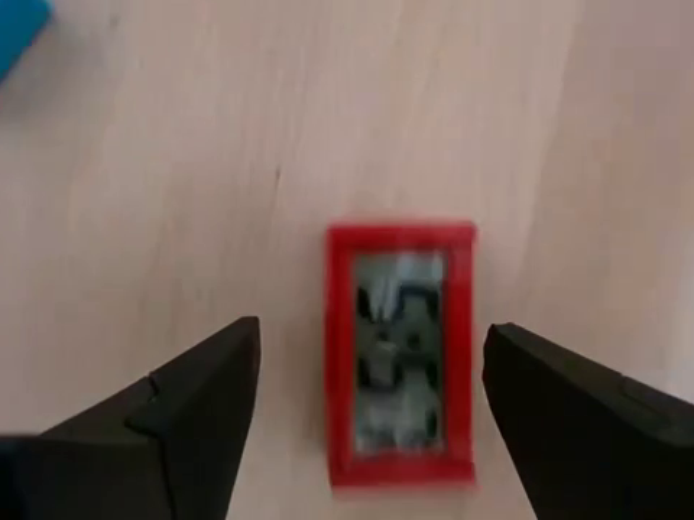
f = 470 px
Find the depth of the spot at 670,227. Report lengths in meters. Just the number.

0.132

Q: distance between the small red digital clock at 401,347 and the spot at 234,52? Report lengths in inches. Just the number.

3.2

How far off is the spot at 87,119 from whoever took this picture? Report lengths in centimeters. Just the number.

11.1

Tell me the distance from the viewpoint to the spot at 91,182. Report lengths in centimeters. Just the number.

11.1

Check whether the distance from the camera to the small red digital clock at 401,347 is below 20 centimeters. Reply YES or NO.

YES.

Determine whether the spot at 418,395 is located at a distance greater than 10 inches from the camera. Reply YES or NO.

NO.

